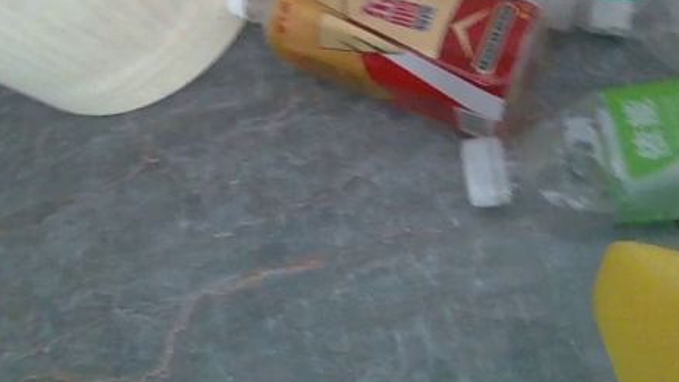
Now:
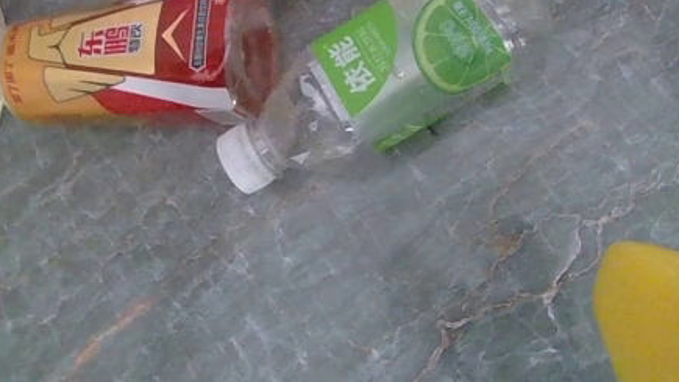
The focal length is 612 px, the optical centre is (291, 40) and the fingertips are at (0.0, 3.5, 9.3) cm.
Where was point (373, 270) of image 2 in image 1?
[568, 333]
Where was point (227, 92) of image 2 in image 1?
[502, 103]
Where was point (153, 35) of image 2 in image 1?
[444, 22]
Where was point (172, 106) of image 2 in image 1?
[435, 94]
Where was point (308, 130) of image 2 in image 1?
[572, 171]
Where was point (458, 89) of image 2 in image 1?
out of view
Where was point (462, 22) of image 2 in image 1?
out of view
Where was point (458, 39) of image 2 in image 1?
out of view
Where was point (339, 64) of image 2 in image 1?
[631, 122]
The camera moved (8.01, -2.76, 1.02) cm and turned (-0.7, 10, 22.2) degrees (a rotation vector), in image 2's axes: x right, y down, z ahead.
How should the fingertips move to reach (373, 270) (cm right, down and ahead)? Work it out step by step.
Same point in image 1: (568, 333)
Lens distortion: small
Without the rotation = (568, 333) rotated by (0.7, -10, -22.2) degrees = (529, 206)
Parallax in x = 529 - 373 = 156 px
Pixels from centre = 529 - 291 = 238 px
Depth = (focal length * move right - pixels from centre * move ahead) / parallax = (612 * 8.01 - 238 * 1.02) / 156 = (4902.12 - 242.76) / 156 = 4659.36 / 156 = 29.9 cm
Right of the camera = (x - centre x) * depth / focal length = (373 - 291) * 29.9 / 612 = 4.0 cm
Down from the camera = (y - centre y) * depth / focal length = (270 - 40) * 29.9 / 612 = 11.2 cm
From the fingertips = (right, down, depth) - fingertips = (4.0, 11.2, 29.9) - (0.0, 3.5, 9.3) = (4.0, 7.7, 20.6) cm
Between the fingers? no
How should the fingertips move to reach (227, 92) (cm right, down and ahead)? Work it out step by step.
Same point in image 1: (502, 103)
Lens distortion: small
Without the rotation = (502, 103) rotated by (0.7, -10, -22.2) degrees = (397, 32)
Parallax in x = 397 - 227 = 170 px
Pixels from centre = 397 - 291 = 106 px
Depth = (focal length * move right - pixels from centre * move ahead) / parallax = (612 * 8.01 - 106 * 1.02) / 170 = (4902.12 - 108.12) / 170 = 4794 / 170 = 28.2 cm
Right of the camera = (x - centre x) * depth / focal length = (227 - 291) * 28.2 / 612 = -2.9 cm
Down from the camera = (y - centre y) * depth / focal length = (92 - 40) * 28.2 / 612 = 2.4 cm
From the fingertips = (right, down, depth) - fingertips = (-2.9, 2.4, 28.2) - (0.0, 3.5, 9.3) = (-2.9, -1.1, 18.9) cm
Between the fingers? no
